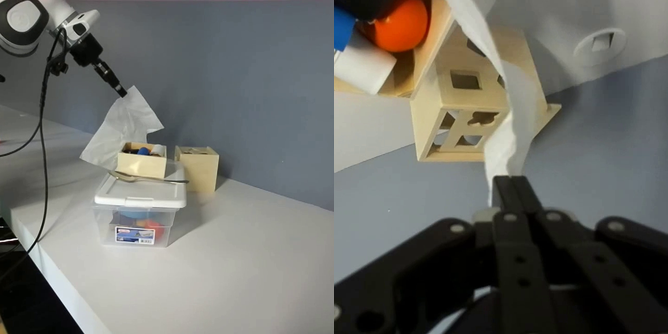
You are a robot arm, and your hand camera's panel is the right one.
**Question:** Is the white cup near (361, 67)'s width under 1 in?
**Answer:** No.

